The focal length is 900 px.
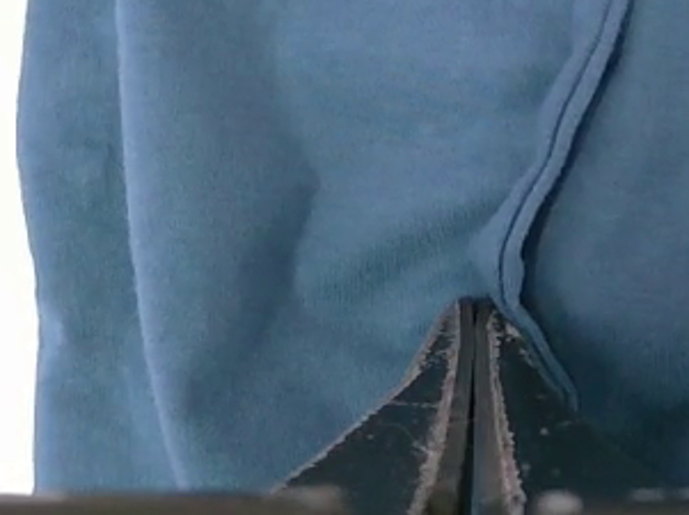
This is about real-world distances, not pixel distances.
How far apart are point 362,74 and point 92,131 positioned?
5.4 cm

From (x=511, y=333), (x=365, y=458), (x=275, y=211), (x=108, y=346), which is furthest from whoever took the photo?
(x=108, y=346)

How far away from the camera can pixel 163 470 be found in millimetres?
172

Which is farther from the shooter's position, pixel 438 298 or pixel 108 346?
pixel 108 346

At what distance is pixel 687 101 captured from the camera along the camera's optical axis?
0.413 ft

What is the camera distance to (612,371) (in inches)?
5.40

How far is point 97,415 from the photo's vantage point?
0.571 feet

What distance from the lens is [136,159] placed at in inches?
6.06

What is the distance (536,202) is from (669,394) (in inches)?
1.42

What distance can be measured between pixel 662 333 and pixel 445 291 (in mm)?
36

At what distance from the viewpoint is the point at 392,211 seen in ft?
0.480

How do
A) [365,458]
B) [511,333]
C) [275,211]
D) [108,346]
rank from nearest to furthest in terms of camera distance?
1. [365,458]
2. [511,333]
3. [275,211]
4. [108,346]

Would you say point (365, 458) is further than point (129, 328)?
No

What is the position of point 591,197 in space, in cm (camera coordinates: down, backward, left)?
(-0.9, -13.5, -3.8)

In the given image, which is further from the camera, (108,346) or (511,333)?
(108,346)

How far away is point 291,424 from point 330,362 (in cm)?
1.2

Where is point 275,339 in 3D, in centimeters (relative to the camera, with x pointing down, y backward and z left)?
(1.4, -15.6, 1.1)

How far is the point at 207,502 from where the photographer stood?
36 mm

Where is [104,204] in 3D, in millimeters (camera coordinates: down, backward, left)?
(-10, -169, 42)

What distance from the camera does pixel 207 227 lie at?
0.151m

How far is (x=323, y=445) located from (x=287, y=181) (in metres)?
0.045

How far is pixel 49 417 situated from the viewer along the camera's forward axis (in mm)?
175

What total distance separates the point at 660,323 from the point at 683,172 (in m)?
0.023
